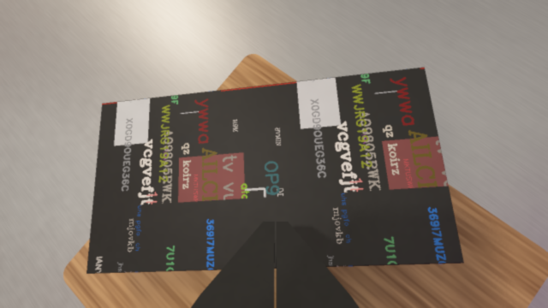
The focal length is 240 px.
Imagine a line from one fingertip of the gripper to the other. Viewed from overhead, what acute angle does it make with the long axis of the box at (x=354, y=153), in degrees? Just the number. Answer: 4
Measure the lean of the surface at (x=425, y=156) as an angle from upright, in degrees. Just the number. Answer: 90
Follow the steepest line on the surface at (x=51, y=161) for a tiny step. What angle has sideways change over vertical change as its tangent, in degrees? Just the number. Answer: 90
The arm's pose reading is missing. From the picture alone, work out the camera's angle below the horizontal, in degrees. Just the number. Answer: 77
